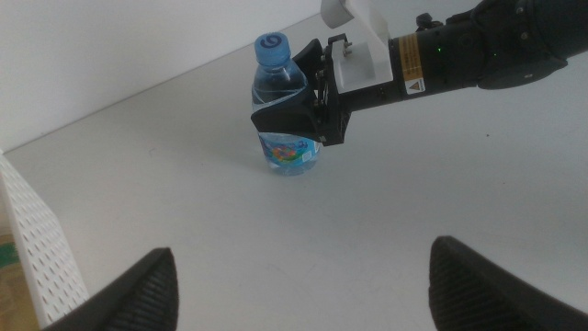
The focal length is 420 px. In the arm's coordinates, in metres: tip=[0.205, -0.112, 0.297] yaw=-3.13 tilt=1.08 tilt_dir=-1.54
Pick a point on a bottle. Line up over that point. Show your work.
Bottle: pixel (289, 154)
Going straight down, the gripper lands: below the image
Gap right in the image: about -0.019 m
Gap up in the image: about 0.235 m
Image right, in the arm's axes = (cos(yaw), sin(yaw)) = (cos(-3.13), sin(-3.13)) = (-1.000, -0.012)
Image up, in the arm's axes = (-sin(yaw), cos(yaw)) = (0.012, -1.000)
Move = gap right * image right + gap up * image up = -0.019 * (-1.000, -0.012) + 0.235 * (0.012, -1.000) = (0.022, -0.235) m
Target = tip + move = (0.205, -0.112) + (0.022, -0.235) = (0.227, -0.347) m
Distance to move = sqrt(0.022^2 + (-0.235)^2) = 0.236 m
Lined up before moving (within 0.02 m)? 0.236 >= 0.02, so no
